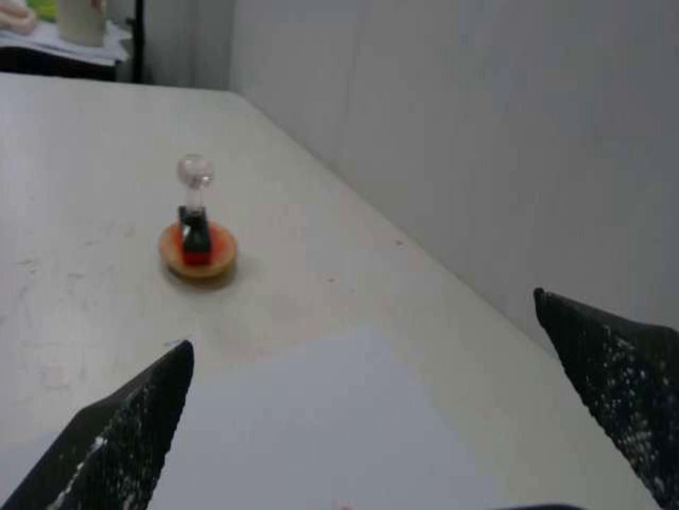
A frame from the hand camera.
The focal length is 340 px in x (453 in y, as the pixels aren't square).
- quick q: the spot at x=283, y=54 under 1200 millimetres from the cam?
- yes
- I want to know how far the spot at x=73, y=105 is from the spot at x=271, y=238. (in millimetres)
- The distance is about 333 millimetres.
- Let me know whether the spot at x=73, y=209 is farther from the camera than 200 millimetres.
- yes
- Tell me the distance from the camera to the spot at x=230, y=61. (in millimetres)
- The depth is 731 millimetres.
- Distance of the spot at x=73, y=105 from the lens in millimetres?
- 466 millimetres.
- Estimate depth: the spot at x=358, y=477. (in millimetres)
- It's about 228 millimetres away.
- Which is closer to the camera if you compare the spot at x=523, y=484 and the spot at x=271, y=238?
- Looks like the spot at x=523, y=484.
